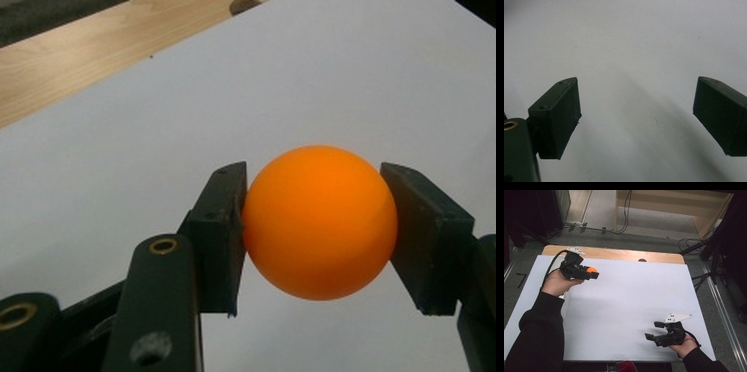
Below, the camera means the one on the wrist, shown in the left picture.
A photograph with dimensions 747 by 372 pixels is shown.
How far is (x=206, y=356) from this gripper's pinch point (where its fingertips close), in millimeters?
157

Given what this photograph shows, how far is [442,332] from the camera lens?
0.235 meters

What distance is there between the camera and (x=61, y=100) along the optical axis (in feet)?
0.976

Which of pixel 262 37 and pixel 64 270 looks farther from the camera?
pixel 262 37

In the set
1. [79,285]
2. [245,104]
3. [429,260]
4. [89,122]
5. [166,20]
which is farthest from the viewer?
[166,20]

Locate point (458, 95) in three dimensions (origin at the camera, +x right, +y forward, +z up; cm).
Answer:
(23.5, 35.4, 10.2)

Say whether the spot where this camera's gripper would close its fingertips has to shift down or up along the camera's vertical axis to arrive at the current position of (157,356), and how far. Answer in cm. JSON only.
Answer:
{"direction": "down", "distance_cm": 2.2}

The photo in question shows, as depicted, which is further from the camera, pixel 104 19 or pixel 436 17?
pixel 436 17

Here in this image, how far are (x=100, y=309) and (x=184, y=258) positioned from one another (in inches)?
0.76

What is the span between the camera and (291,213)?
0.081 meters

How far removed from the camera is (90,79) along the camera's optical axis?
33.4 centimetres

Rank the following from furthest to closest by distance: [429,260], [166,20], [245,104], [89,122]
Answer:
[166,20] > [245,104] > [89,122] > [429,260]

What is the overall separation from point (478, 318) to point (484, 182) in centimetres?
30.1

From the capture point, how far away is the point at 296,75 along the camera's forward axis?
13.40 inches

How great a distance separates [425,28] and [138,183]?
386 mm

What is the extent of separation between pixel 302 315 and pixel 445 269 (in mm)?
177

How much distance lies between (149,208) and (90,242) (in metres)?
0.045

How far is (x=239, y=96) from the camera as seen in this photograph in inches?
12.56

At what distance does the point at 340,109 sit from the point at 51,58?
0.284 meters

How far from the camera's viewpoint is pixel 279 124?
30.9cm

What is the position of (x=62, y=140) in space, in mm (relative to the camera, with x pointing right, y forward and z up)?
(-146, 280, 36)

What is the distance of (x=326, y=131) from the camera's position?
311 mm

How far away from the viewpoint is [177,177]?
0.274 m

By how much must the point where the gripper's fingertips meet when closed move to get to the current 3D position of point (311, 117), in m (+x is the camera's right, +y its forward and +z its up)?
(0.040, 0.207, 0.068)

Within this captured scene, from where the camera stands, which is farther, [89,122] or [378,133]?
[378,133]

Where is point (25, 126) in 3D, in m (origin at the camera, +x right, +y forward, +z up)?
(-0.176, 0.283, 0.047)

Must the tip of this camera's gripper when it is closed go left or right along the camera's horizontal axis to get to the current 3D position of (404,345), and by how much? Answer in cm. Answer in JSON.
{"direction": "right", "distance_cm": 9.1}
